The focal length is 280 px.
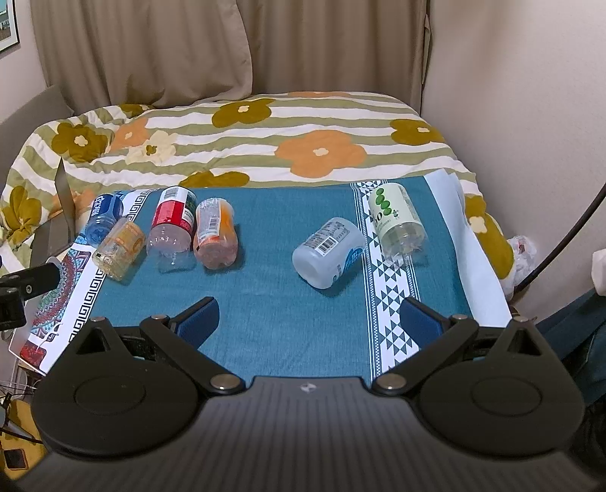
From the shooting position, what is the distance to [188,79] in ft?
4.02

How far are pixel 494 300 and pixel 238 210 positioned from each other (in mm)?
385

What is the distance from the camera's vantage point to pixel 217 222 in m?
0.35

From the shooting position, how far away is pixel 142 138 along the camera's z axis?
3.420 feet

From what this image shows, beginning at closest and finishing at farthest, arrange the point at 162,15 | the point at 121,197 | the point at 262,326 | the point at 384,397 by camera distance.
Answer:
1. the point at 384,397
2. the point at 262,326
3. the point at 121,197
4. the point at 162,15

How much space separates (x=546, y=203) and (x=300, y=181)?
726 mm

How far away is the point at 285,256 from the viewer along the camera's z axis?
0.38 metres

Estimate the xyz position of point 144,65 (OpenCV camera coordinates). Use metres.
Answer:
(-0.885, -0.933, 1.152)

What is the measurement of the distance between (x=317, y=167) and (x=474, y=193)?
453 millimetres

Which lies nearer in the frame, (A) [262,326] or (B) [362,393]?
(B) [362,393]

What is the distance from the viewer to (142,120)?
1114mm

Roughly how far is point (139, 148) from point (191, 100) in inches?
20.01

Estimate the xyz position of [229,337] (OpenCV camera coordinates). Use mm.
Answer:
(-88, 117, 301)

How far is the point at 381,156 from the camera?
84.4 centimetres

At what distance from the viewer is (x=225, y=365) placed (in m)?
0.28

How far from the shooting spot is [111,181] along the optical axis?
85.2cm

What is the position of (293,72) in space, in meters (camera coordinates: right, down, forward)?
(-0.067, -0.836, 1.280)

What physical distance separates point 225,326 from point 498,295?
31.7 cm

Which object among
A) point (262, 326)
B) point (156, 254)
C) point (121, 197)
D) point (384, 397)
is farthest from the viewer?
point (121, 197)

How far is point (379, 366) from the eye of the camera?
0.27 meters

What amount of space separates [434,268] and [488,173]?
2.450ft

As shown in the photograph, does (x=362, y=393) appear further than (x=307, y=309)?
No
